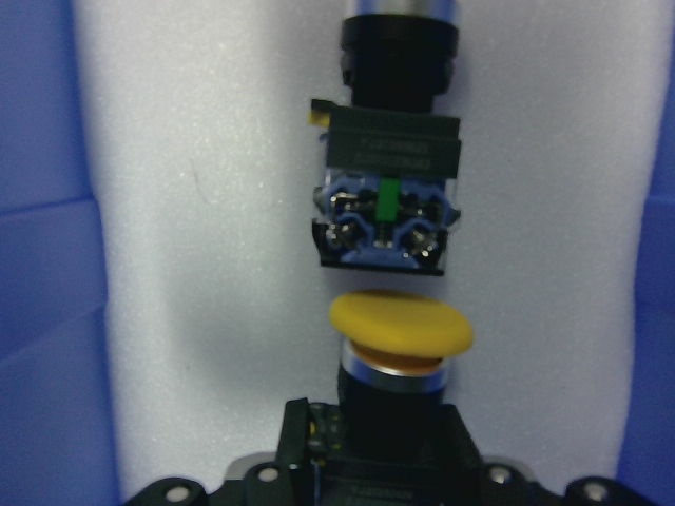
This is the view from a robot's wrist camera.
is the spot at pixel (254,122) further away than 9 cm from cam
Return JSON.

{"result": true}

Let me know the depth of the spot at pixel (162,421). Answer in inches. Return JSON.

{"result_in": 6.5}

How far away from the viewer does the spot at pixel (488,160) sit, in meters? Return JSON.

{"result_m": 0.151}

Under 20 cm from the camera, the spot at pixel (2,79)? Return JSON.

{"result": true}

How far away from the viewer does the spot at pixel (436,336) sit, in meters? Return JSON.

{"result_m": 0.127}

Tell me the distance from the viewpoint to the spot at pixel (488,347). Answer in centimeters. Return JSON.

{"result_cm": 16.3}

